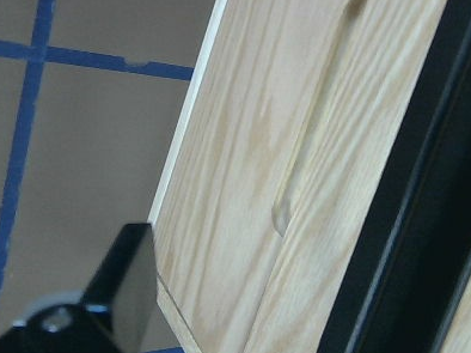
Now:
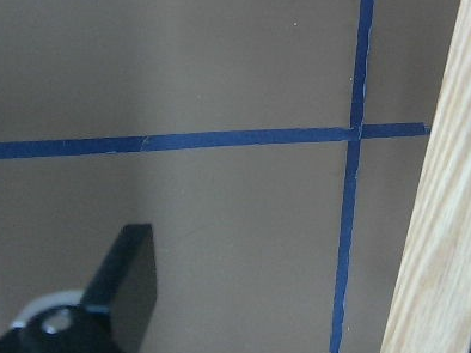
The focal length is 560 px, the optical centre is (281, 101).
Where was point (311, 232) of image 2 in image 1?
out of view
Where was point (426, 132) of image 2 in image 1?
[125, 69]
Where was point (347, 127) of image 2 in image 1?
[28, 45]
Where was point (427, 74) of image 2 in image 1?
[131, 6]
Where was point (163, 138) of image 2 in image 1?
out of view
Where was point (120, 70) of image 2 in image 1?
out of view
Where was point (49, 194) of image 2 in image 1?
out of view
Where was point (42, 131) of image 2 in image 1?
out of view
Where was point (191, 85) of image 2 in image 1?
out of view
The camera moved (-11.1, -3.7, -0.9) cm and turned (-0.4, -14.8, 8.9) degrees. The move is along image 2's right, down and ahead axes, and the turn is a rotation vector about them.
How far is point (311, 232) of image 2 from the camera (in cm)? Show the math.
Same point in image 1: out of view, so can't triangulate
Estimated depth: about 38.9 cm
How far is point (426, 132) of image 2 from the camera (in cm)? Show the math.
Same point in image 1: (125, 69)
Lens distortion: small
Without the rotation = (125, 69) rotated by (0.4, 14.8, -8.9) degrees = (270, 79)
Parallax in x = 270 - 426 = -156 px
Pixels from centre = 270 - 281 = -11 px
Depth = (focal length * move right - pixels from centre * move ahead) / parallax = (560 * (-11.1) - (-11) * (-0.9)) / (-156) = (-6216 - 9.9) / (-156) = -6225.9 / (-156) = 39.9 cm
